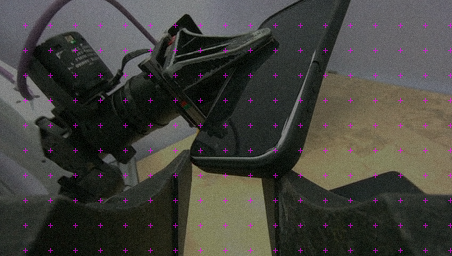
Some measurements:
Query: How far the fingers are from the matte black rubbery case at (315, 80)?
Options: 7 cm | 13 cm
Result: 7 cm
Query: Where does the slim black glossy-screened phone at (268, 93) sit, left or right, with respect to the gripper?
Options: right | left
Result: right
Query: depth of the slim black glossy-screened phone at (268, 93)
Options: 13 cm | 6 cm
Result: 13 cm
